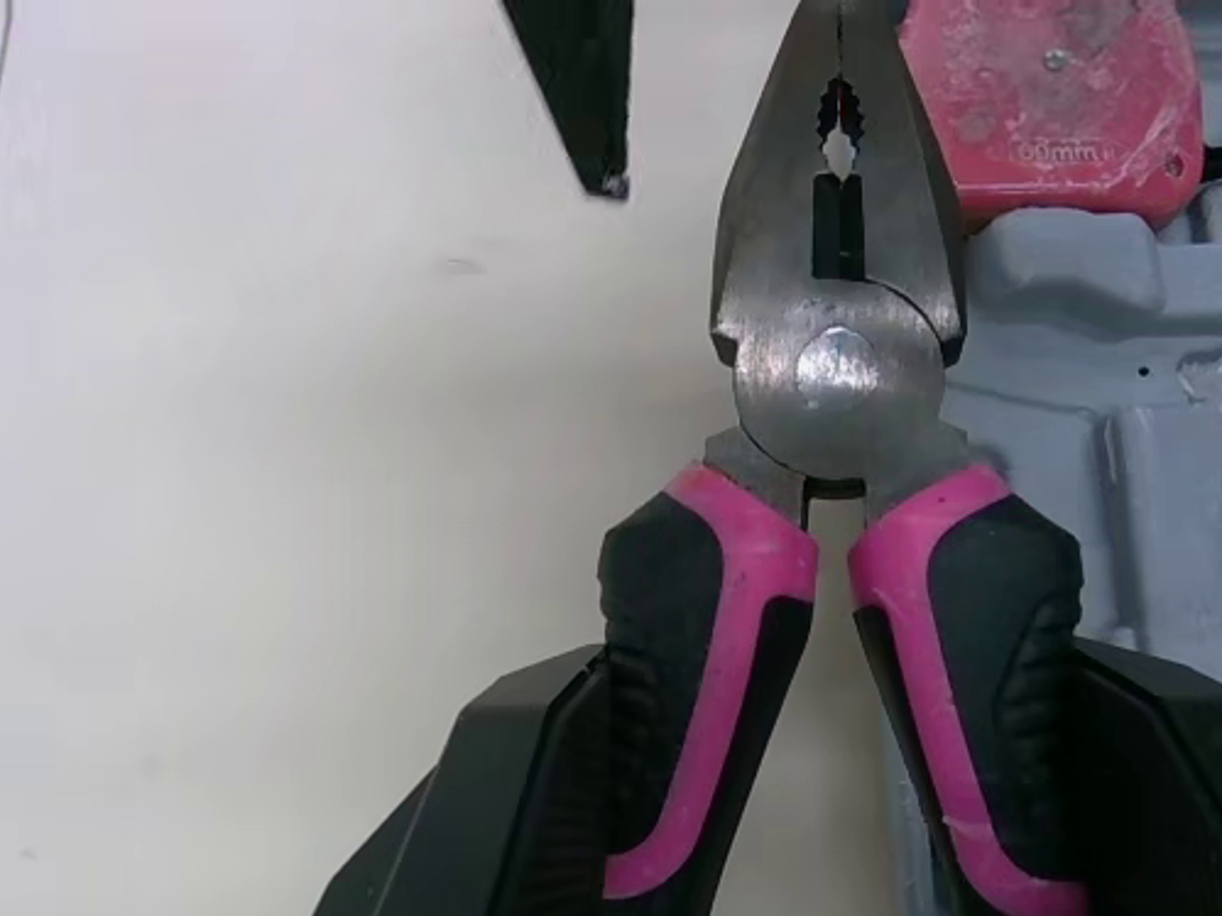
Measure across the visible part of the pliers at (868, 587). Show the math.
Real size ≈ 4.6 cm
Endpoints: (603, 587), (1078, 587)
Size in the image = 1078 − 603 = 475 px
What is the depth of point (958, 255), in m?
0.111
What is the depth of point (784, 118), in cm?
11.3
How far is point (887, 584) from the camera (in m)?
0.094
